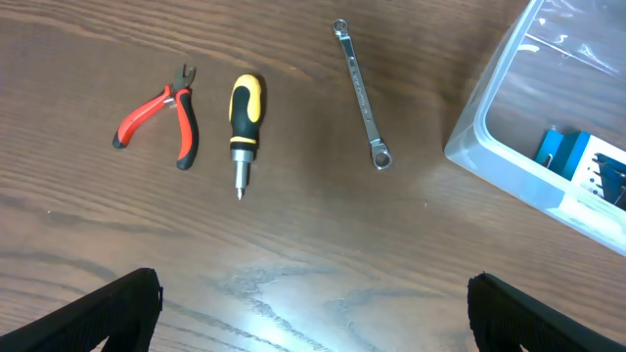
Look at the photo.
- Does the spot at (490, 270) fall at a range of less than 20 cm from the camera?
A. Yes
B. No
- B.
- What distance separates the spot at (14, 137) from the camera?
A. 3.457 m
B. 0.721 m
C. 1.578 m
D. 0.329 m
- D.
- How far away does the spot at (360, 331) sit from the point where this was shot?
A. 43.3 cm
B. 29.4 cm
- B.
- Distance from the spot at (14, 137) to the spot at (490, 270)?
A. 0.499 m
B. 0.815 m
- A.
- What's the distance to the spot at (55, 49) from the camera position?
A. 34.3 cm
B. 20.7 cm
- A.
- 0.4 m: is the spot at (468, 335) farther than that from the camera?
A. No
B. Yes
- A.
